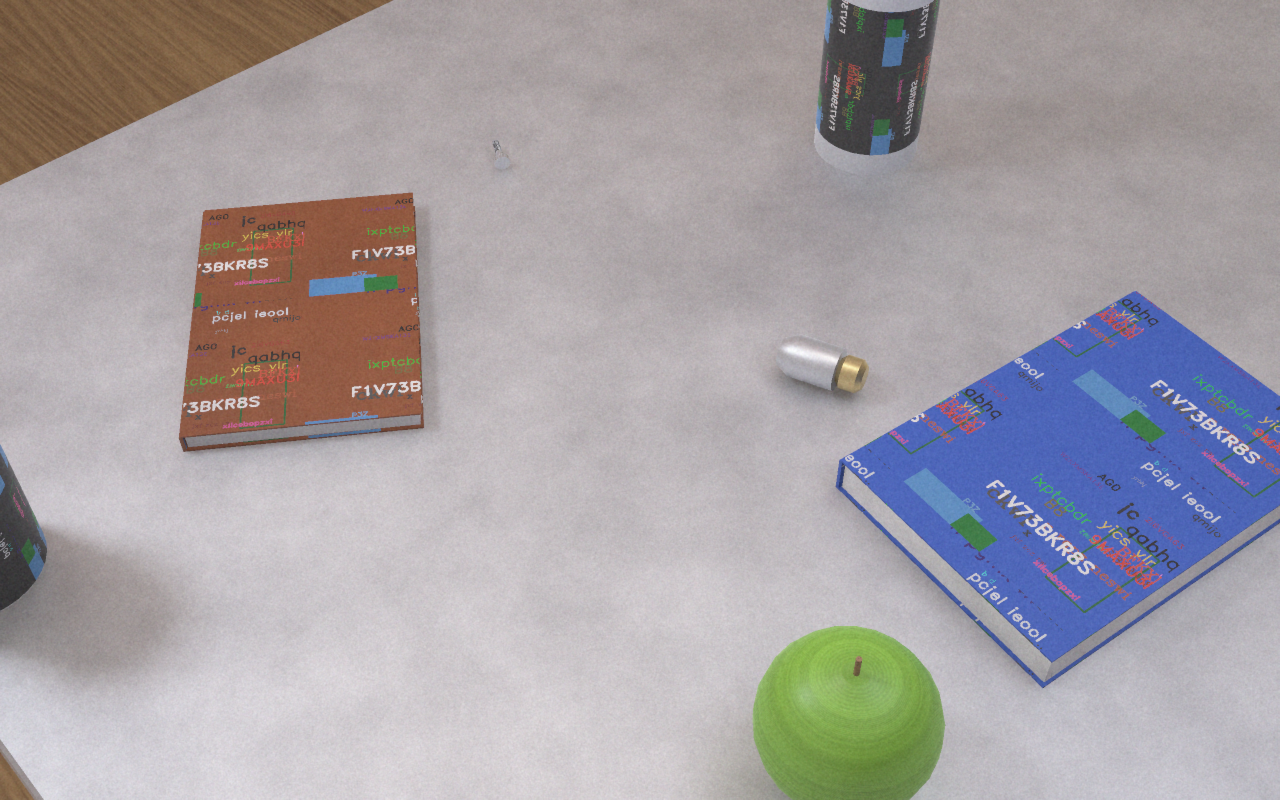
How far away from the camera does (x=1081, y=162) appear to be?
0.907 meters

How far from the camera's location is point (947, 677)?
0.662m

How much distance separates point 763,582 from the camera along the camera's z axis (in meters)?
0.697

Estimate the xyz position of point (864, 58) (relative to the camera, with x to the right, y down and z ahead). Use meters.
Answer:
(0.126, -0.191, 0.842)

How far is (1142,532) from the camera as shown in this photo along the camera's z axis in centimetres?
68.9

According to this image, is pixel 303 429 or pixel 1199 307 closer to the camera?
pixel 303 429

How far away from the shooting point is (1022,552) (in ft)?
2.237

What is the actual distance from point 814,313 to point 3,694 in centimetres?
44.4

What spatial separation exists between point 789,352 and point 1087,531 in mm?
174

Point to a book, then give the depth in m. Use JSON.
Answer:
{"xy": [1079, 482], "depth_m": 0.710}

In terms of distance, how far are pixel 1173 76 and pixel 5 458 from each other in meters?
0.732

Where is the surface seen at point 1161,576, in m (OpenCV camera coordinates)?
(0.233, 0.079, 0.672)

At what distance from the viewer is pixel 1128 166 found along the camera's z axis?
904mm

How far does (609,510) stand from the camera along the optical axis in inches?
28.62

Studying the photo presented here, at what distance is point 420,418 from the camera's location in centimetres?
76.7

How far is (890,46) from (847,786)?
1.430 ft

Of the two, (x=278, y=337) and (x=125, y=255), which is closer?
(x=278, y=337)

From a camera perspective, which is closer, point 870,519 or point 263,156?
point 870,519
